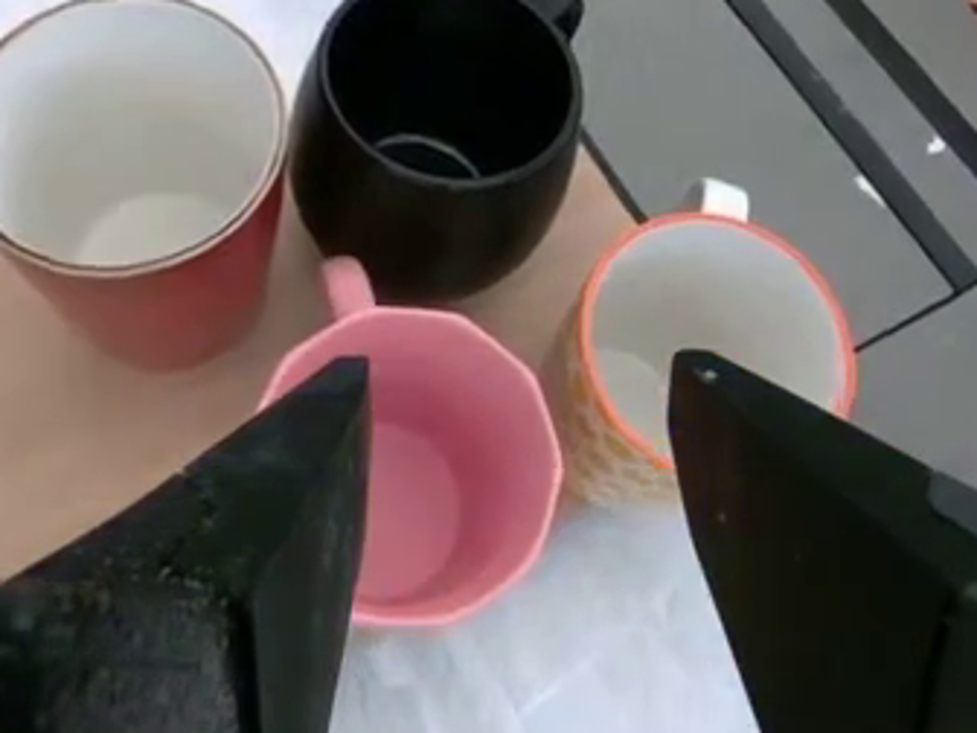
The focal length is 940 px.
Question: What's the straight-line gap from fingertip to the red mug @ (120, 103)?
Answer: The straight-line distance between the gripper tips and the red mug @ (120, 103) is 20.7 cm.

Question: If the gripper were to line up with the handle @ (347, 280), would it shift left or right?
Answer: To center on the handle @ (347, 280), the arm must translate left.

Question: I want to point straight at the pink mug @ (463, 440). In my camera view, up or down?
Answer: To aim directly at the pink mug @ (463, 440), the end effector must shift, in its own camera frame, down.

Question: Along the approach vector, what's the offset from the TCP to the pink mug @ (463, 440)?
Answer: In the gripper's forward direction, the gap from the tips to the pink mug @ (463, 440) measures 17.7 cm.

Question: Along the viewing direction, how far away is the handle @ (347, 280)?
Answer: Relative to the camera, the handle @ (347, 280) sits at a depth of 30.9 cm.

